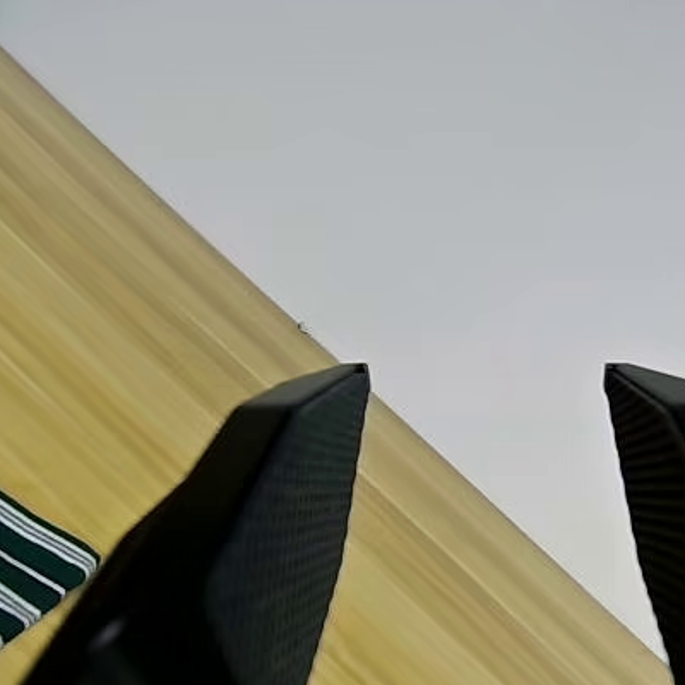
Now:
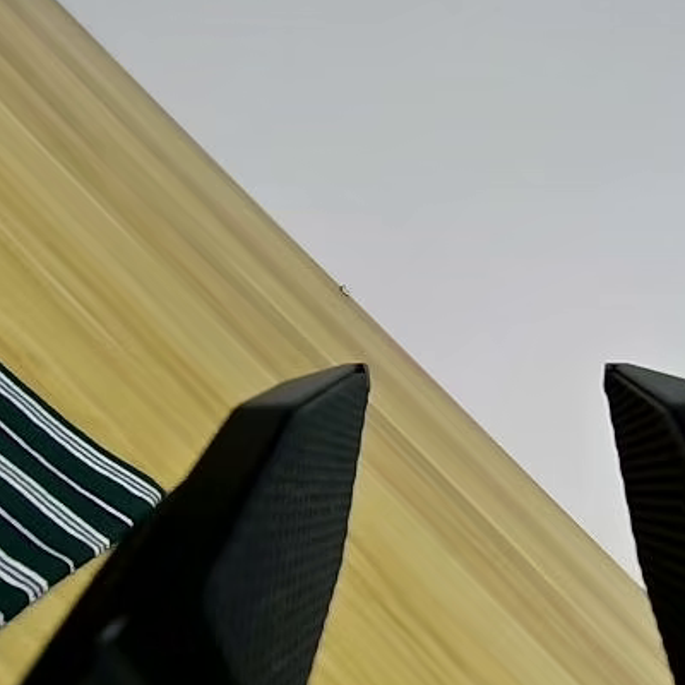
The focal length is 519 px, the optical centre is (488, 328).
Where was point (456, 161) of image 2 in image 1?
[410, 197]
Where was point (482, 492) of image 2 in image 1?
[445, 528]
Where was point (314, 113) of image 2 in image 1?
[266, 154]
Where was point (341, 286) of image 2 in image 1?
[299, 324]
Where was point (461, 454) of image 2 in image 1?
[424, 490]
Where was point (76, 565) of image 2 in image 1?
[5, 640]
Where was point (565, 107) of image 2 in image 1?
[514, 142]
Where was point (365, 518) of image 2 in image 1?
hidden
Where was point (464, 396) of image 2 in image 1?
[427, 429]
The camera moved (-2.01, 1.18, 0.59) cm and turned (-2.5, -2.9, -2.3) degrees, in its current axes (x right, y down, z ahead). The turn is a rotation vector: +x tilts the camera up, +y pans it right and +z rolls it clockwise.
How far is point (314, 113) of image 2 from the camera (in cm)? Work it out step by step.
Same point in image 1: (266, 154)
Lens distortion: small
With the camera's turn undone = (266, 154) rotated by (2.5, 2.9, 2.3) degrees = (301, 124)
Shift in x = 301 - 314 = -13 px
Pixels from centre = 301 - 488 = -187 px
Depth = (focal length × move right - pixels from centre × move ahead) / shift = (519 × (-2.01) - (-187) × 0.59) / (-13) = (-1043.19 - (-110.33)) / (-13) = -932.86 / (-13) = 71.8 cm
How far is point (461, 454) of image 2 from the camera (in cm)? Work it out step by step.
Same point in image 1: (424, 490)
Lens distortion: small
With the camera's turn undone = (424, 490) rotated by (2.5, 2.9, 2.3) degrees = (445, 463)
Shift in x = 445 - 461 = -16 px
Pixels from centre = 445 - 488 = -43 px
Depth = (focal length × move right - pixels from centre × move ahead) / shift = (519 × (-2.01) - (-43) × 0.59) / (-16) = (-1043.19 - (-25.37)) / (-16) = -1017.82 / (-16) = 63.6 cm
